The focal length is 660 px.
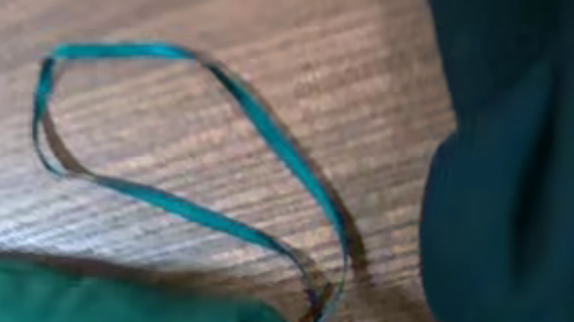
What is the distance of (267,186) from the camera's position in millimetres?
142

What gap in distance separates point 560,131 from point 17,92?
0.128 m

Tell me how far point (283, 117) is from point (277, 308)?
0.040 meters

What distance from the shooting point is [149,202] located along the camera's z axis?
0.149 meters

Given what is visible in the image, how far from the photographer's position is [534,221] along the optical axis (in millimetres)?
99

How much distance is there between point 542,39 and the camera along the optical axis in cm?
10.7

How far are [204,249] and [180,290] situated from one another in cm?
1.1

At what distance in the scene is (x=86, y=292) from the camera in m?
0.145

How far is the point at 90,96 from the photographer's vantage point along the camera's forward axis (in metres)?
0.159

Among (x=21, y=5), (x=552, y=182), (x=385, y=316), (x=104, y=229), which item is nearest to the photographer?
(x=552, y=182)

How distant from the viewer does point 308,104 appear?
14.3cm

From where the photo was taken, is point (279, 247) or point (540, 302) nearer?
point (540, 302)

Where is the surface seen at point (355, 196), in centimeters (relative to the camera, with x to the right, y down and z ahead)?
(1.3, 0.7, 13.7)

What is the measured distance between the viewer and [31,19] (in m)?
0.170

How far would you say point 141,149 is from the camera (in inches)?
6.00

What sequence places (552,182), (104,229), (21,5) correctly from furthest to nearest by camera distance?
(21,5)
(104,229)
(552,182)

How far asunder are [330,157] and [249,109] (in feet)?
0.070

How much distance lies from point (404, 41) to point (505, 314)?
6.1 cm

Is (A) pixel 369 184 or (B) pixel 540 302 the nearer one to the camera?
(B) pixel 540 302

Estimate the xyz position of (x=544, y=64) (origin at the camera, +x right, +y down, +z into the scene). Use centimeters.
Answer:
(3.6, -1.4, 10.4)

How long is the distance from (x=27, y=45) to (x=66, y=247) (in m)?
0.057

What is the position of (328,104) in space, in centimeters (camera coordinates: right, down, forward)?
(0.8, -1.1, 14.2)

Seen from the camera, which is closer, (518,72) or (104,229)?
(518,72)
